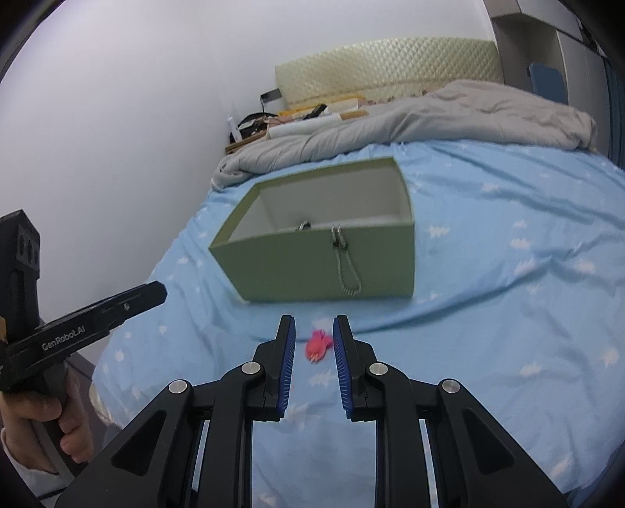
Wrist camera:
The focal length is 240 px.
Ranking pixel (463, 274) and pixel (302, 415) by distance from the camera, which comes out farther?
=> pixel (463, 274)
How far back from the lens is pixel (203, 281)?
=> ~0.419 meters
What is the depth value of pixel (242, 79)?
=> ~1.473 meters
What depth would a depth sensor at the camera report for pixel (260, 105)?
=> ~1.625 meters
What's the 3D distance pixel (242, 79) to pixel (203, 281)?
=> ~1.858 meters
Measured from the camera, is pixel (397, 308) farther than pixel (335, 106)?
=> nope
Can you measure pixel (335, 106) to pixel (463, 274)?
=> ~1.346 meters
